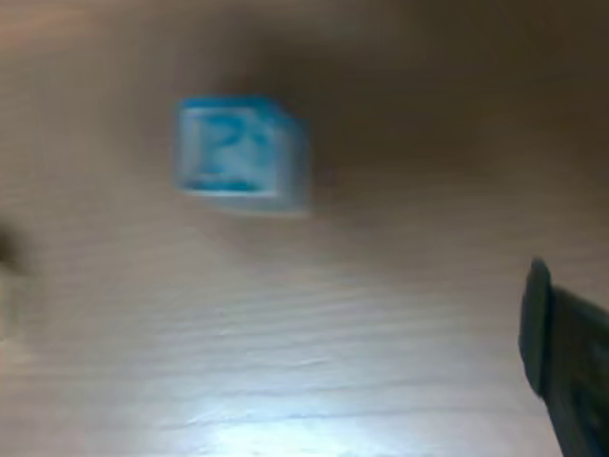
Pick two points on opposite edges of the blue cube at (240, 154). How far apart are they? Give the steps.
Real size ≈ 5.0 cm
Endpoints: (173, 154), (307, 154)
Size in the image = 307 − 173 = 134 px
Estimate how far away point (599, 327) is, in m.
0.077
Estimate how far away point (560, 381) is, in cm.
8.3
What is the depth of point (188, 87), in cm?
20.8
